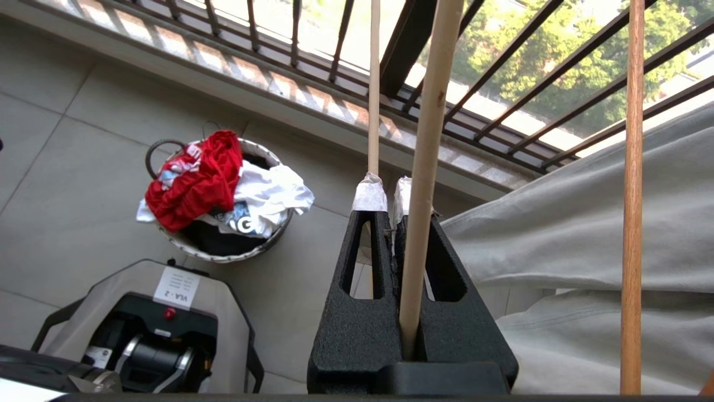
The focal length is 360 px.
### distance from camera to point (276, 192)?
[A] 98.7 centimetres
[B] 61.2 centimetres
[A]

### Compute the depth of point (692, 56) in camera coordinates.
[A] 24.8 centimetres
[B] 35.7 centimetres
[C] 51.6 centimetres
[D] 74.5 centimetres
[D]

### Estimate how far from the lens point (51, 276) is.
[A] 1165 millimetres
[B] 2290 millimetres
[A]

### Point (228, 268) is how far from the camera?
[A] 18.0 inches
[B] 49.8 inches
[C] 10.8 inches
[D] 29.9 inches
[B]

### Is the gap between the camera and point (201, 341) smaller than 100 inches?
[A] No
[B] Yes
[B]

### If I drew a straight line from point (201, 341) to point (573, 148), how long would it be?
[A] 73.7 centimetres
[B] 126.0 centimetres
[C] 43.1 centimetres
[B]

